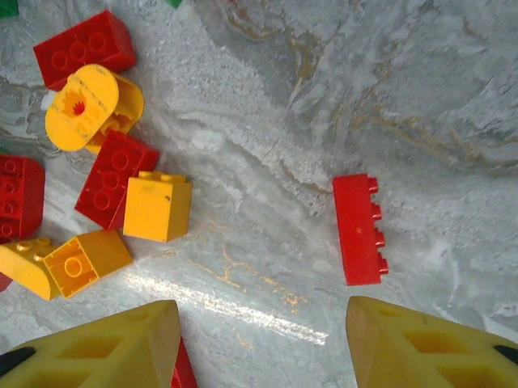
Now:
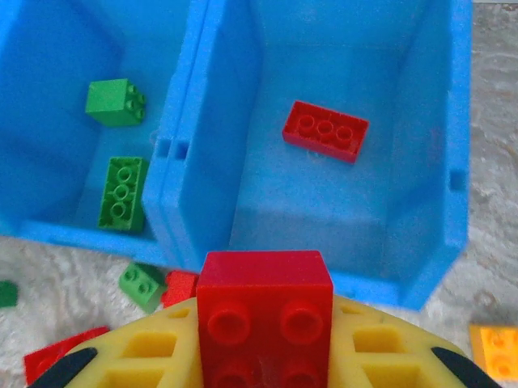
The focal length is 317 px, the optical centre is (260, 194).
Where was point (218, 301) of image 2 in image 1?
moved
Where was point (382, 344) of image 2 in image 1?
on the gripper
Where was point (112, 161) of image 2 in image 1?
out of view
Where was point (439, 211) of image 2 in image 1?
out of view
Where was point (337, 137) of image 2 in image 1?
out of view
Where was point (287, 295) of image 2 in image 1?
moved
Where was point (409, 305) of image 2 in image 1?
out of view
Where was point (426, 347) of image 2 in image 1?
on the gripper
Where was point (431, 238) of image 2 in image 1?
out of view
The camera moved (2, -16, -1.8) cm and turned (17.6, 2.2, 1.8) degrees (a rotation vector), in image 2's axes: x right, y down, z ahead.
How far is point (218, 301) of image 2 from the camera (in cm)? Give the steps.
Match in image 1: it moved, so can't triangulate
Depth by eye ≈ 7.1 cm
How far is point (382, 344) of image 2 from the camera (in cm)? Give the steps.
Match in image 1: it moves with the camera, so can't triangulate
Depth by eye ≈ 7.2 cm
